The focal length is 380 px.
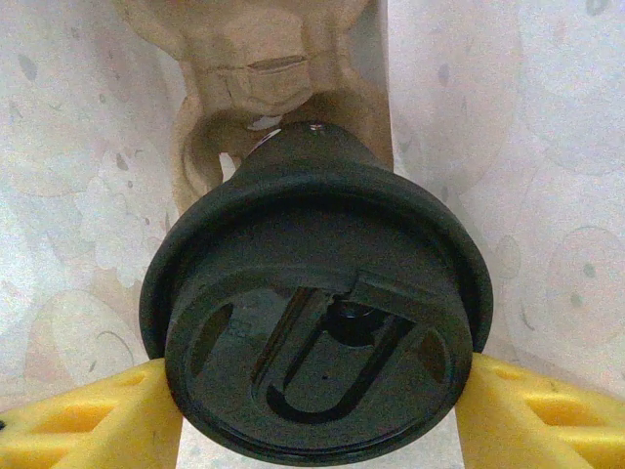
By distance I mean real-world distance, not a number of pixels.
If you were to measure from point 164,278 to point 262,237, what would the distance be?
2.8 cm

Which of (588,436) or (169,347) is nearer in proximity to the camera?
(588,436)

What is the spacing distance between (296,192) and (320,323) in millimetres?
27

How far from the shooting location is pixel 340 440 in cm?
9.4

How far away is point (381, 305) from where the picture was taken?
0.237 ft

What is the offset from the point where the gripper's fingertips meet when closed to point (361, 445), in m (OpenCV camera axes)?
(0.011, 0.017, 0.002)

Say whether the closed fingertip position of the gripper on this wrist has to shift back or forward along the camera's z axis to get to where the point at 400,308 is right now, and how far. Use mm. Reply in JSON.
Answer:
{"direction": "back", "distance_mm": 20}

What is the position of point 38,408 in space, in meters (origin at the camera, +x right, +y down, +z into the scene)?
(-0.050, 0.032, 0.069)

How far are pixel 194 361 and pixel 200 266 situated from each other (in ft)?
0.066

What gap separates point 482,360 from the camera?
0.087 metres

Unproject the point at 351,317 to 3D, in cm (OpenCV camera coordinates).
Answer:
(0.7, 1.6, 7.6)

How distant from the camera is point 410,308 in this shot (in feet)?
0.239

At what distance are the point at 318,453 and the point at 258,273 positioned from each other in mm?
56

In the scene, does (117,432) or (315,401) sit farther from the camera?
(315,401)

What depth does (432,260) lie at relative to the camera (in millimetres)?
84

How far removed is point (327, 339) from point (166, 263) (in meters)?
0.039

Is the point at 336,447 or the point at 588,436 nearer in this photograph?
the point at 588,436

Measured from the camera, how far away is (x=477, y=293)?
94 mm

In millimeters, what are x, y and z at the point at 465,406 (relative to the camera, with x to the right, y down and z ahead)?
(35, 39, 86)

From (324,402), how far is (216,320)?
0.033 meters

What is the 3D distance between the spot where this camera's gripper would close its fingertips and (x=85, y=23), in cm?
14.9

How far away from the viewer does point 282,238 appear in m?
0.075

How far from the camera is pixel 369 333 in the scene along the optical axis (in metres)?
0.078

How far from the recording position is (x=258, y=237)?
77 mm

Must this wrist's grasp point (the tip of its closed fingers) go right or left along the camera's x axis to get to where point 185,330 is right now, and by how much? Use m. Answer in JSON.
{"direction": "left", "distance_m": 0.027}
